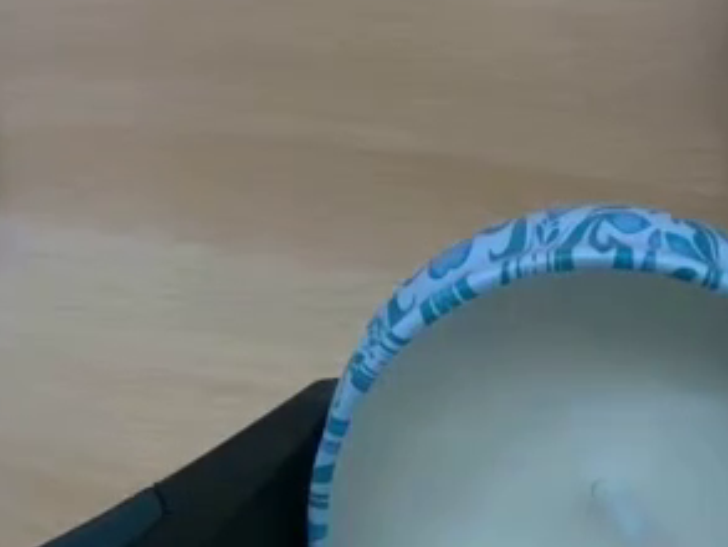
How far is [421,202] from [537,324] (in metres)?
0.071

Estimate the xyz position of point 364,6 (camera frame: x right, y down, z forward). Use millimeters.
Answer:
(1, -46, 144)

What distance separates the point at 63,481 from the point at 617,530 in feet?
0.430

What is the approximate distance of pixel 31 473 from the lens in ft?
0.603

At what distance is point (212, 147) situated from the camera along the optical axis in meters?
0.156

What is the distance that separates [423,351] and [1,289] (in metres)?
0.116

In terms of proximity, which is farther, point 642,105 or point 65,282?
point 65,282

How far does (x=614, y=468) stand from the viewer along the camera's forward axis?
8.6 cm

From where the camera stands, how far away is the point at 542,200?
14.4cm

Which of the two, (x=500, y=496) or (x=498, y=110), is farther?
(x=498, y=110)

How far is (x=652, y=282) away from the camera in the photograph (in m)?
0.076

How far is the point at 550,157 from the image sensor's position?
0.467 feet

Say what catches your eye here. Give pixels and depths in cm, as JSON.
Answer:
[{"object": "blue-and-white patterned candle bowl", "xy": [605, 501], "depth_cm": 8.7}]

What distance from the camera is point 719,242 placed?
7.5cm

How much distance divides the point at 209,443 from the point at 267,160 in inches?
2.34

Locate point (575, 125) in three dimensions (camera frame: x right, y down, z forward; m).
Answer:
(0.037, -0.026, 0.140)

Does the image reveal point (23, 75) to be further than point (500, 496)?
Yes

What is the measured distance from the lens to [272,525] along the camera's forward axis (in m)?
0.080
